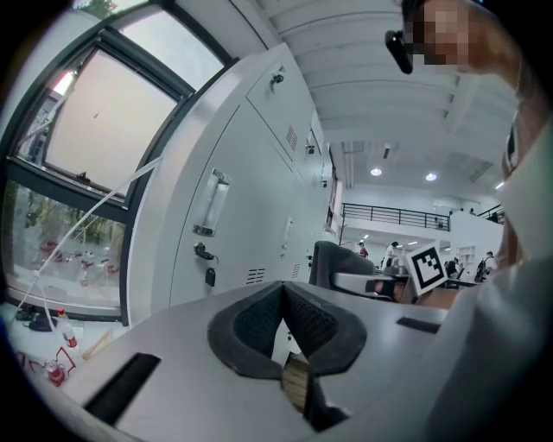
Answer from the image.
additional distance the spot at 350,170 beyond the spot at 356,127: 4298 mm.
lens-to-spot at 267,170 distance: 309 mm.
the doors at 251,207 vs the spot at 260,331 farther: The doors at 251,207.
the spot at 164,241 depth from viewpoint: 141 mm.
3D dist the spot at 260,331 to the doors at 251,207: 235 mm.
